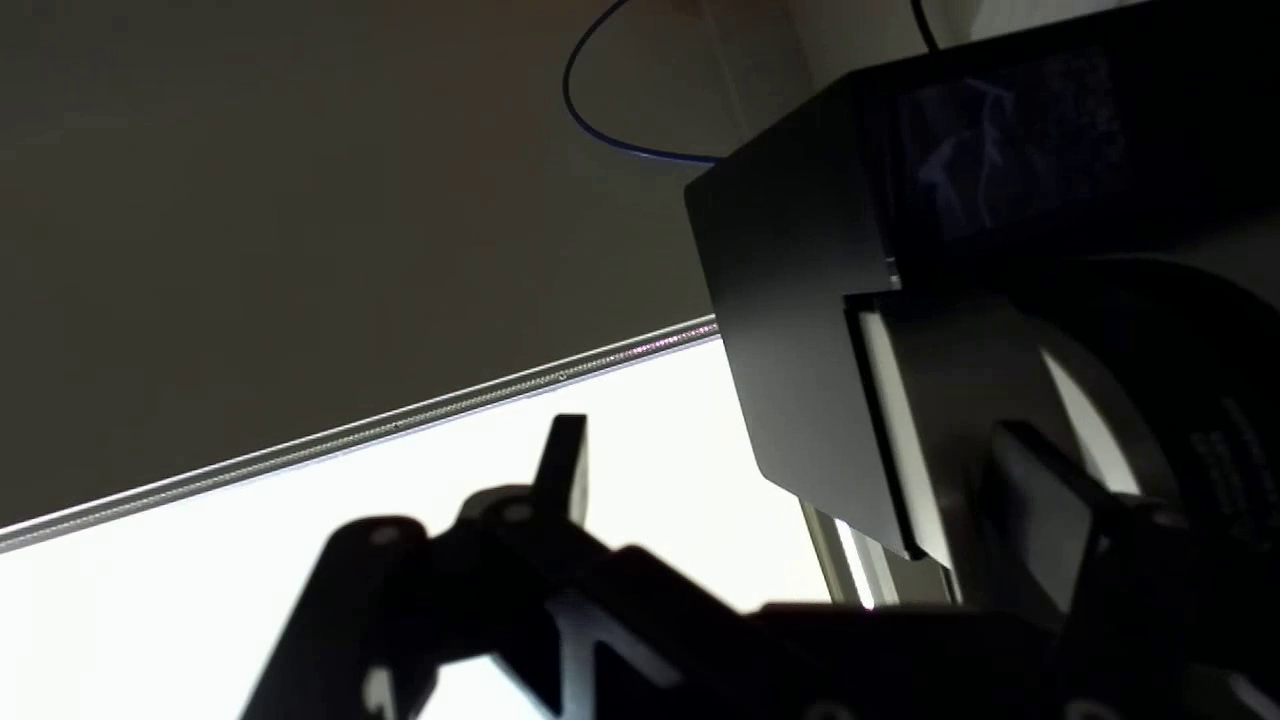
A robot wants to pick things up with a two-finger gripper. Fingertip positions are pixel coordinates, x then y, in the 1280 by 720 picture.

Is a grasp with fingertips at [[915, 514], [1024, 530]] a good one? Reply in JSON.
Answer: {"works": true}

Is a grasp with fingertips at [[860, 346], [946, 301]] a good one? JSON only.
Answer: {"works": false, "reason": "slips"}

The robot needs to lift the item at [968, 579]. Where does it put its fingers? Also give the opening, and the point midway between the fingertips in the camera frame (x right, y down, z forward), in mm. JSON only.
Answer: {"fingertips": [[900, 451], [1024, 508]], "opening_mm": 67, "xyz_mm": [109, 40, 258]}

